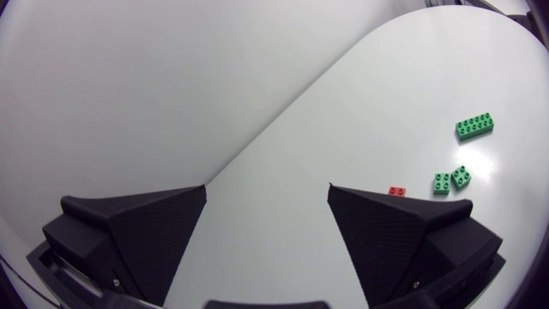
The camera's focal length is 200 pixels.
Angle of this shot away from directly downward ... 54°
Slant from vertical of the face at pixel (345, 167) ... 90°
